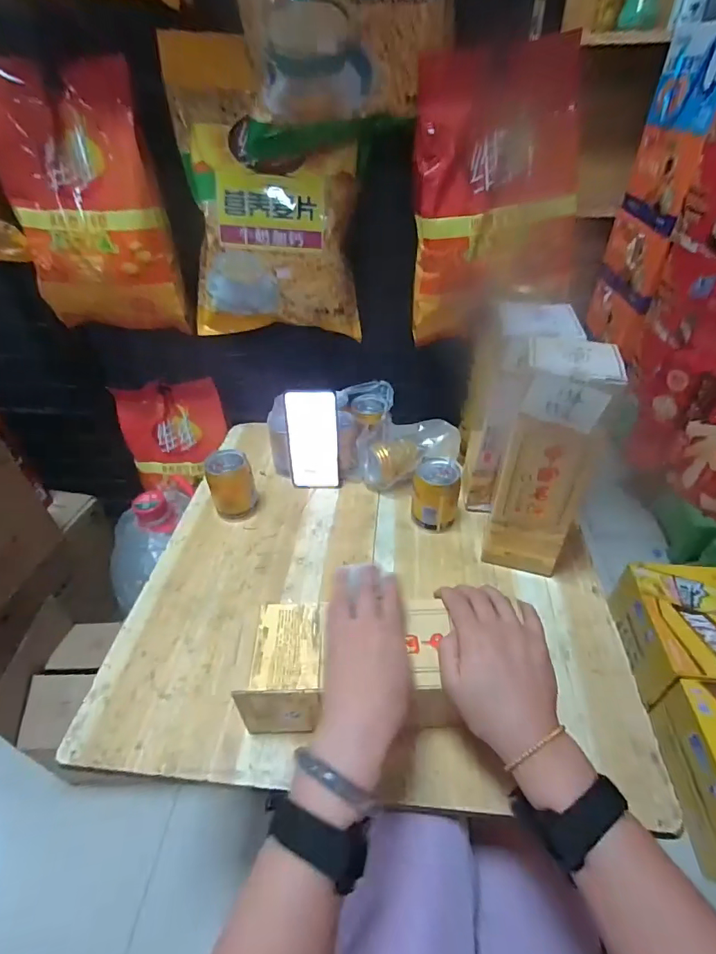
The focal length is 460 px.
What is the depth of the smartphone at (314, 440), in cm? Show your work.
Edge pixels: (310, 391), (313, 489)
True span across the line of sight ≈ 14.9 cm
Apparent span = √((313 − 310)² + (489 − 391)²) = 98 px
Distance from the camera = focal length × true span ÷ apparent span = 460 × 14.9 ÷ 98 = 69.9 cm
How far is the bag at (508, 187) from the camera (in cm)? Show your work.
Edge pixels: (460, 49), (460, 331)
True span across the line of sight ≈ 40.3 cm
Apparent span = 331 − 49 = 282 px
Distance from the camera = focal length × true span ÷ apparent span = 460 × 40.3 ÷ 282 = 65.7 cm
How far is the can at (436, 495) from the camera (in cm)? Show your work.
Edge pixels: (438, 458), (433, 531)
True span across the line of sight ≈ 10.4 cm
Apparent span = √((438 − 433)² + (531 − 458)²) = 73 px
Distance from the camera = focal length × true span ÷ apparent span = 460 × 10.4 ÷ 73 = 65.5 cm
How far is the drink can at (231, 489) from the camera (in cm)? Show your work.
Edge pixels: (220, 449), (243, 519)
True span across the line of sight ≈ 10.8 cm
Apparent span = √((243 − 220)² + (519 − 449)²) = 74 px
Distance from the camera = focal length × true span ÷ apparent span = 460 × 10.8 ÷ 74 = 67.1 cm
